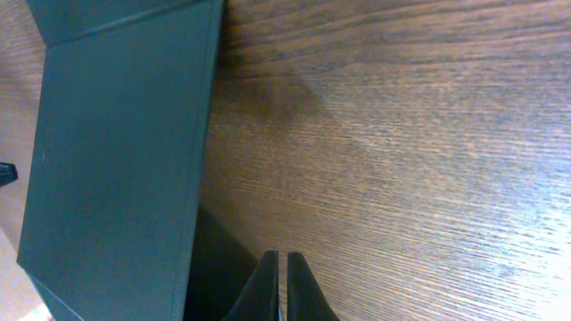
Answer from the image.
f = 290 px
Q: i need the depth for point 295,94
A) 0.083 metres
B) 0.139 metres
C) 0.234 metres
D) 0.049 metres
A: B
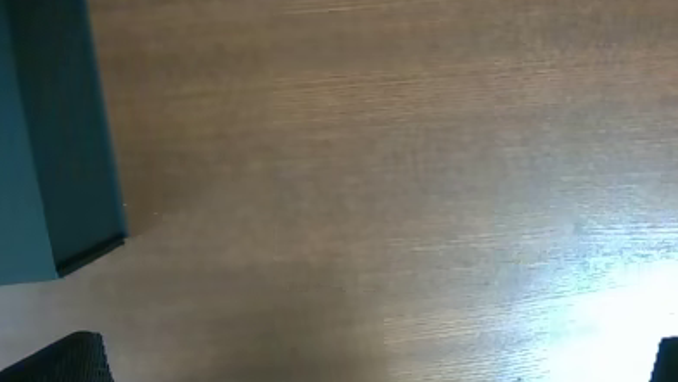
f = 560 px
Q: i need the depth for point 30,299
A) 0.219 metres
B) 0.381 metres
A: B
